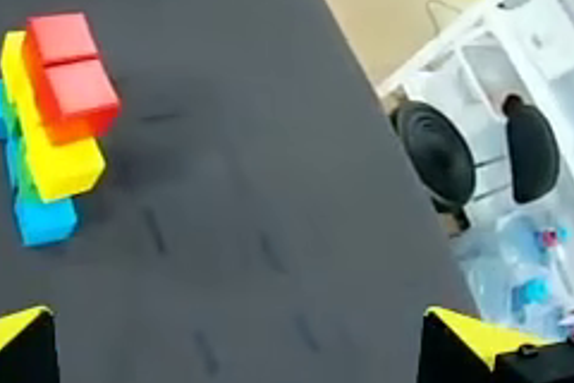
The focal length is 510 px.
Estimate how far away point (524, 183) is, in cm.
110.9
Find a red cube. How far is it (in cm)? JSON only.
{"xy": [80, 101], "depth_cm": 22.4}
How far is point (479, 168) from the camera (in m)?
1.313
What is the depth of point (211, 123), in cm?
41.4
